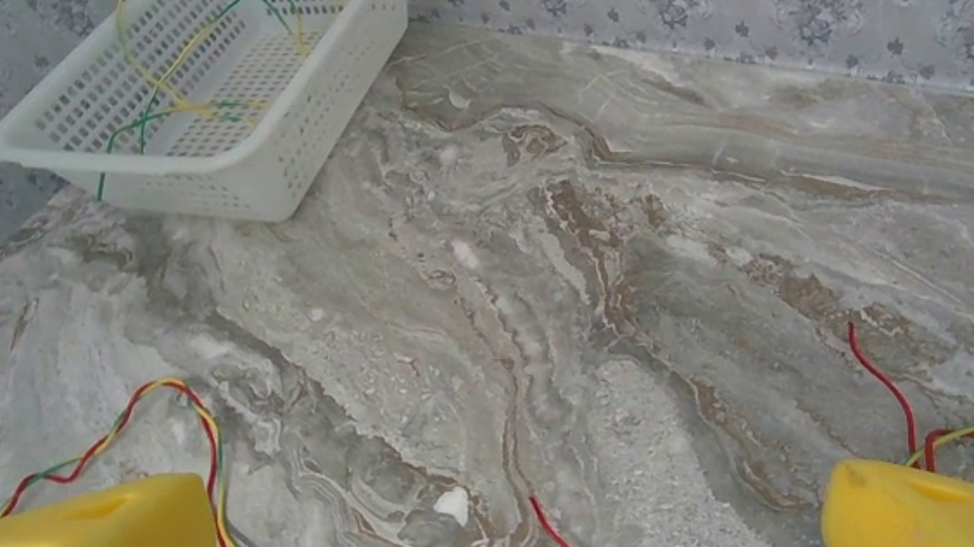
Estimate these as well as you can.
### how far left-right is the marble located at <567, 276> relative to the hand
A rough figure will do.
That's 4 centimetres right.

### I'm aiming for the white perforated plastic basket located at <202, 164>: left or right from here?
left

### What depth does the camera see the white perforated plastic basket located at <202, 164> at? A rough figure will do.
That's 45 centimetres.

### Depth of the marble located at <567, 276> from the viewer? A rough figure will do.
Its depth is about 45 centimetres.

